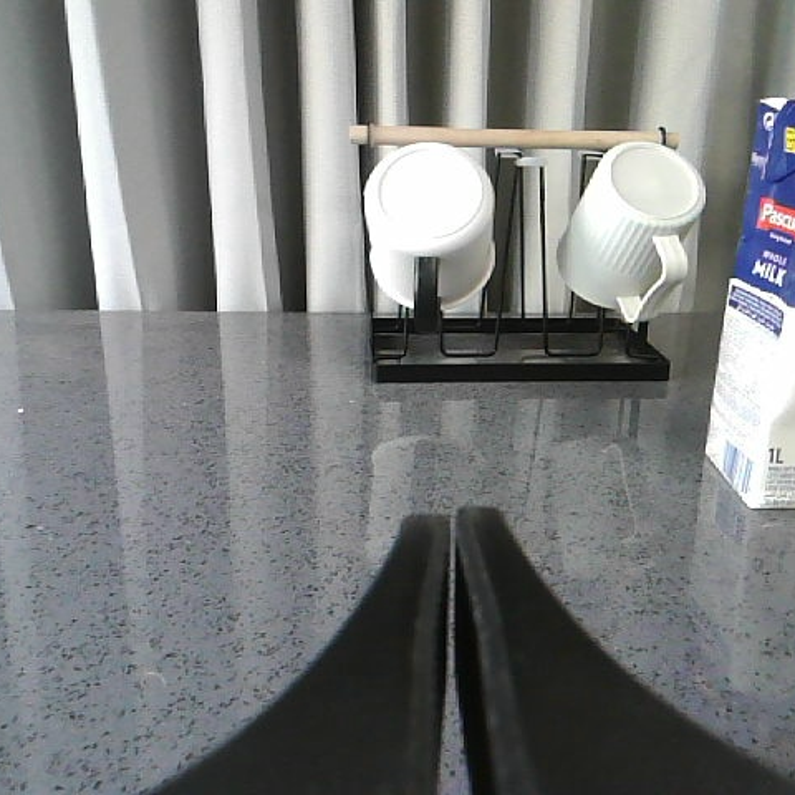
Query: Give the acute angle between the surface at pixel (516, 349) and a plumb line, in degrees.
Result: approx. 87 degrees
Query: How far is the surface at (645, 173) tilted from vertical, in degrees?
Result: approx. 42 degrees
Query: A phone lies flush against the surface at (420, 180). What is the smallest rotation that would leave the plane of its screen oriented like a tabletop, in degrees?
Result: approx. 52 degrees
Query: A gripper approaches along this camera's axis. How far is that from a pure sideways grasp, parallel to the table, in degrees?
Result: approx. 21 degrees
